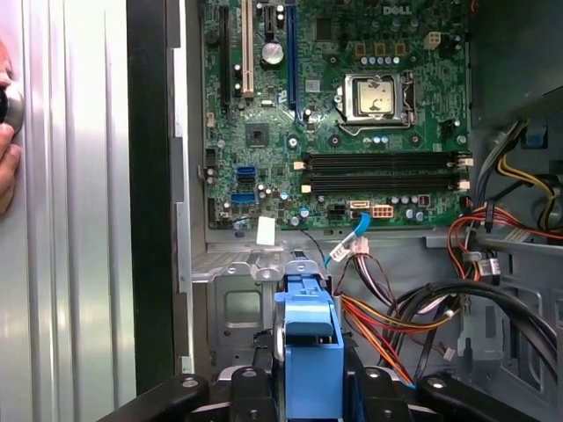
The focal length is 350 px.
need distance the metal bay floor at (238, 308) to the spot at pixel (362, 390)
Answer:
9.8 in
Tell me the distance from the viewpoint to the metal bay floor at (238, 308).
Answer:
13.3 in
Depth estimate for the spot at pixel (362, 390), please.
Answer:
3.9 in
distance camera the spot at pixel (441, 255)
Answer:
13.2 in
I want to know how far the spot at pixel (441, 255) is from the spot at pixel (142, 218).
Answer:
11.1 in
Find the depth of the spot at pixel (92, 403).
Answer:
13.3 in
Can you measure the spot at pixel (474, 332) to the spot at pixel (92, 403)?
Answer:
14.1 in
